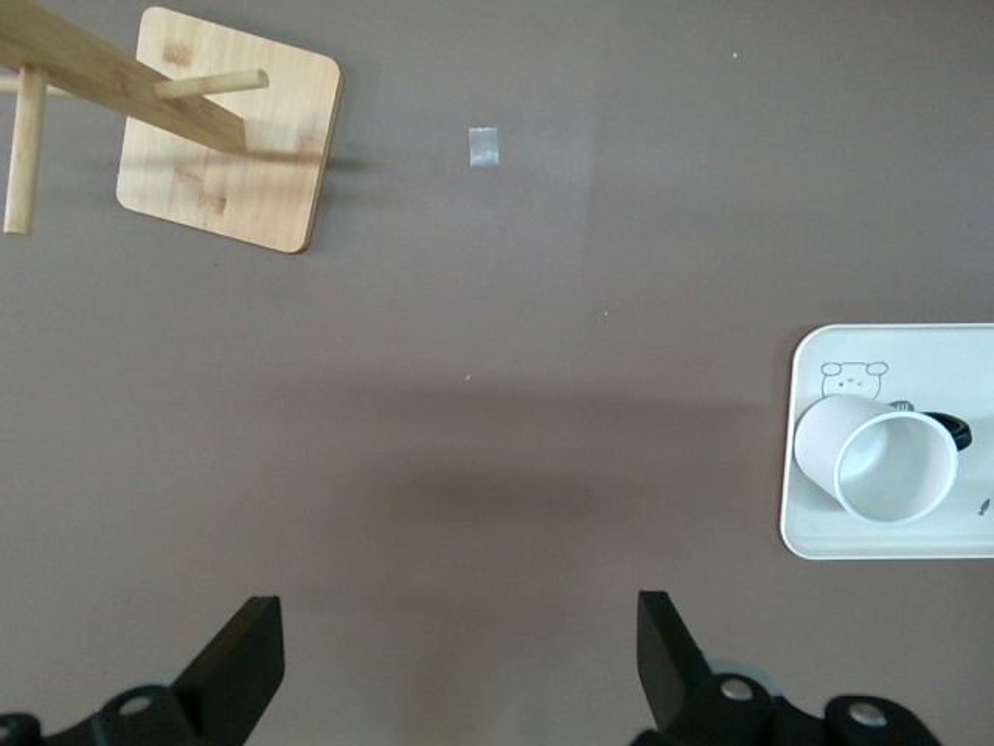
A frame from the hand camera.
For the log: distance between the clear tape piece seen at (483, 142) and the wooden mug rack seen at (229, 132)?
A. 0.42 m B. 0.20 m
B.
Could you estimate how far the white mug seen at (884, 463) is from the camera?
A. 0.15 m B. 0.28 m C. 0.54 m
C.
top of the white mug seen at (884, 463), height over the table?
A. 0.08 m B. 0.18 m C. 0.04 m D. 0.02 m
A.
